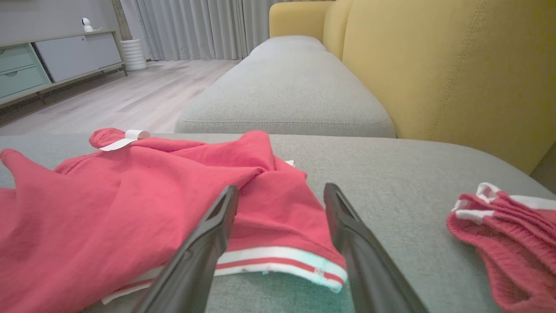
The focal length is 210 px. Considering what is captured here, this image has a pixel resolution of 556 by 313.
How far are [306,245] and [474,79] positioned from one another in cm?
46.6

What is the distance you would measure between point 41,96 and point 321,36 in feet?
8.809

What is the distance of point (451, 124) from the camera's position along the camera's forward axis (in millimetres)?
426

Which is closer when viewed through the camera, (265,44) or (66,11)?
(265,44)

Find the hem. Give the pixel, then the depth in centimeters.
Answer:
(282, 256), 13.7 centimeters

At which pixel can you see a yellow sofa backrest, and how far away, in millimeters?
[434, 65], 416 millimeters

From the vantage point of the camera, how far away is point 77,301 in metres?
0.119

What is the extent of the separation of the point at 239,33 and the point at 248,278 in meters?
3.636

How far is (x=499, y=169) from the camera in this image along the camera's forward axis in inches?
10.95

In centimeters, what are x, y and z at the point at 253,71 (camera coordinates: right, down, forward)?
(-9.0, -37.3, 78.1)

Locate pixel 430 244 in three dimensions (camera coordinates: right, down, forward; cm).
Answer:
(12.3, 5.7, 17.0)

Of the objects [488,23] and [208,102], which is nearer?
[488,23]

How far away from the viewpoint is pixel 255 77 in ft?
2.284

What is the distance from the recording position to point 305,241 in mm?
137

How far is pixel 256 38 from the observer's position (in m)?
3.081

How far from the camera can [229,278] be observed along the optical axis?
148mm

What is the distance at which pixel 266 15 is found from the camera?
2.909m

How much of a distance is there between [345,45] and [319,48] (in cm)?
18.5

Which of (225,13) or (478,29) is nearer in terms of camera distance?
(478,29)
